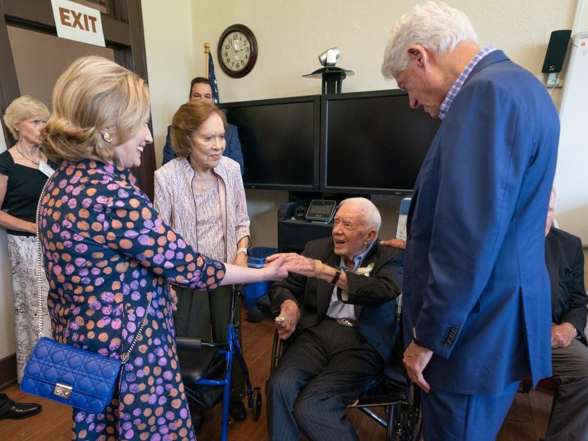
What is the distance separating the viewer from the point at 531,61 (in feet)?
7.99

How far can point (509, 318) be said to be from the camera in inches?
35.3

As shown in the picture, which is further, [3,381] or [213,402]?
[3,381]

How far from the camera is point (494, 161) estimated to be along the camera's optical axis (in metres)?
0.80

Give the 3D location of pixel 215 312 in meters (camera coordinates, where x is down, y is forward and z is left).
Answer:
(0.49, 1.86, 0.42)

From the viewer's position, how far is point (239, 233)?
6.28 feet

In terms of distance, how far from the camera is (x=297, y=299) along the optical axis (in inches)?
72.8

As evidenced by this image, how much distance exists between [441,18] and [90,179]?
100cm

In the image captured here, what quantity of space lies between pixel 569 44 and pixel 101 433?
3.18 meters

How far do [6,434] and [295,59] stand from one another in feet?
10.8

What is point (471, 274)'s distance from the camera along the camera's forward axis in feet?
2.77

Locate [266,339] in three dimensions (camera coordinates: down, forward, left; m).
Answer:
(0.95, 2.80, 0.22)

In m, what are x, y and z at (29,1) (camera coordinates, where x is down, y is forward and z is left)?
(-1.43, 2.22, 1.72)

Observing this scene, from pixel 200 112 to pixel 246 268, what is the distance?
841 mm

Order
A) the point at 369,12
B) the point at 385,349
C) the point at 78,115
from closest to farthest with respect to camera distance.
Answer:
the point at 78,115 → the point at 385,349 → the point at 369,12

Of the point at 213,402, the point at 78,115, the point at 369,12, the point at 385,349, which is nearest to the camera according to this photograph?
the point at 78,115

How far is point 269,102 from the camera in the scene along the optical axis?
2.91 metres

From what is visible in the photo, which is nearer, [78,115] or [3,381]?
[78,115]

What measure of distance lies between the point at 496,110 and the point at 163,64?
3.24 metres

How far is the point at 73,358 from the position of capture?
931 millimetres

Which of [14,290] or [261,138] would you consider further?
[261,138]

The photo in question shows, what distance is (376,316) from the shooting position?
160 centimetres

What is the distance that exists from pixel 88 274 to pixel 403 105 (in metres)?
2.28
